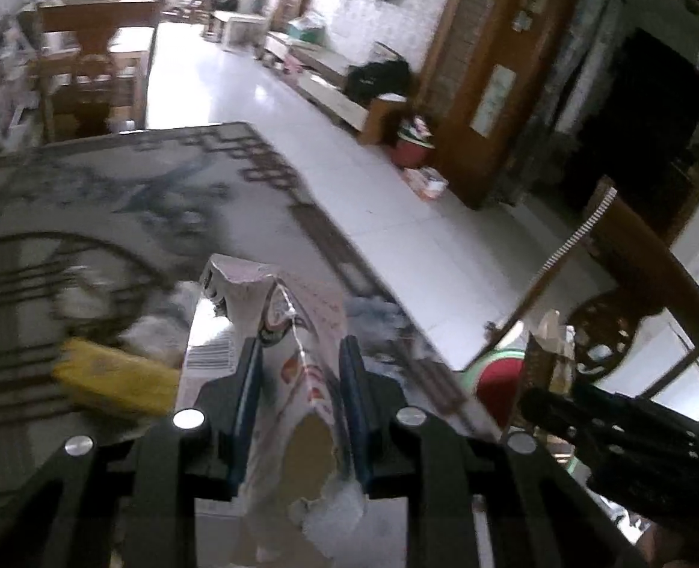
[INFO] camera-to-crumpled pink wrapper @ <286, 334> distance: 12cm
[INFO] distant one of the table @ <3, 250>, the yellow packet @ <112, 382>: the table
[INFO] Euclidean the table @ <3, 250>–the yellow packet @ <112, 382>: 28cm
